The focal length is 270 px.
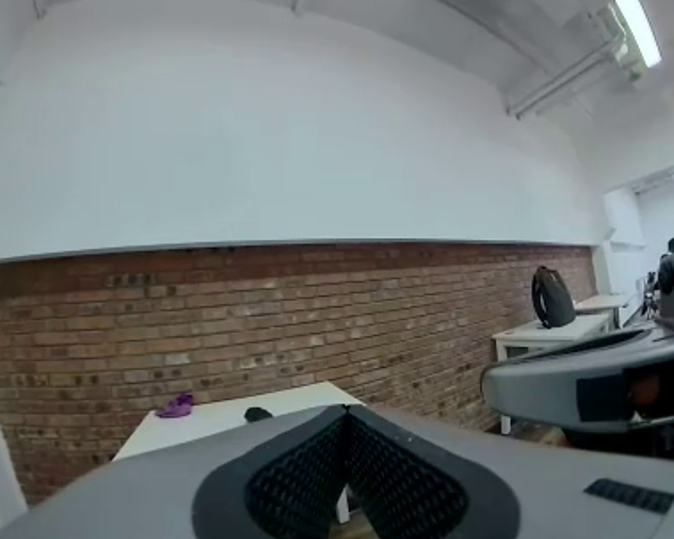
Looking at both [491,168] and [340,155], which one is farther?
[491,168]

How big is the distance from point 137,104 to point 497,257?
246.8cm

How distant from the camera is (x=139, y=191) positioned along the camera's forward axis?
94.6cm

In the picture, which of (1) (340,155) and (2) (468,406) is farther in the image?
(2) (468,406)

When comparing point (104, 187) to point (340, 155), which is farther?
point (340, 155)

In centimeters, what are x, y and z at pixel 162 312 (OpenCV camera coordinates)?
(-74.6, 18.0, 103.2)

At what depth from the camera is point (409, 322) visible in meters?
1.49

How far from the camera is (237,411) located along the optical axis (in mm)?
924

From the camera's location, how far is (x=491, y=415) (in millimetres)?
1626

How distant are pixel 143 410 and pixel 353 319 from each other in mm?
1057

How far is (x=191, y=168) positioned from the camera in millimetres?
1044

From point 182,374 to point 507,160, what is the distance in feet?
9.06

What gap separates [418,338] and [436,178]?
3.273 ft

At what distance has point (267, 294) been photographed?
1.22 metres

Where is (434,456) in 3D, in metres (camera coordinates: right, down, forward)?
(0.027, 0.052, 0.063)

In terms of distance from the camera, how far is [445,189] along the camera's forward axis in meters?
1.61

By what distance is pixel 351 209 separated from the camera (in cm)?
130.8
